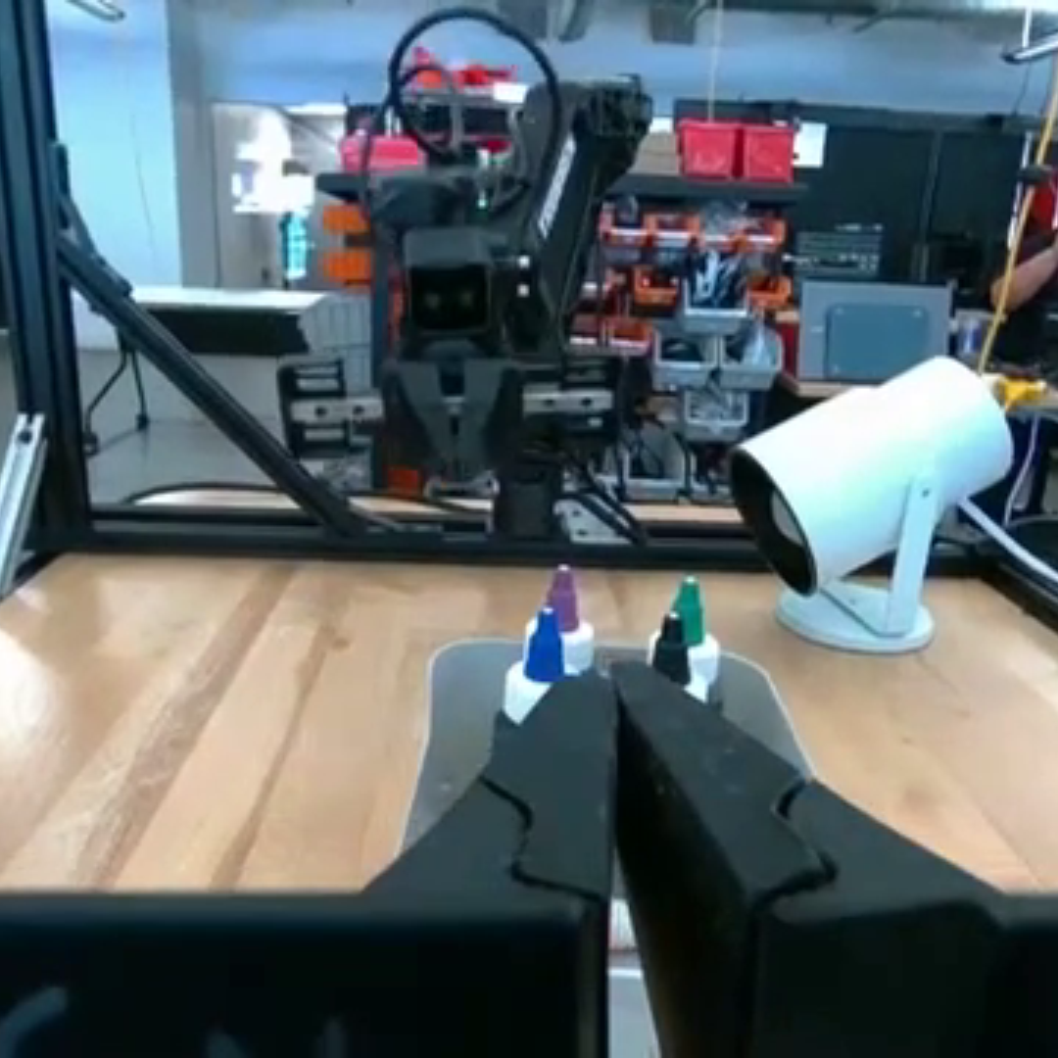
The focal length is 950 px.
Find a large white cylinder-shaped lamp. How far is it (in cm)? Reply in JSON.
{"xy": [847, 480], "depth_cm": 57.7}
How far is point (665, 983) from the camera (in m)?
0.080
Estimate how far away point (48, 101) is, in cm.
66.2
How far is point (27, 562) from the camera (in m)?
0.709
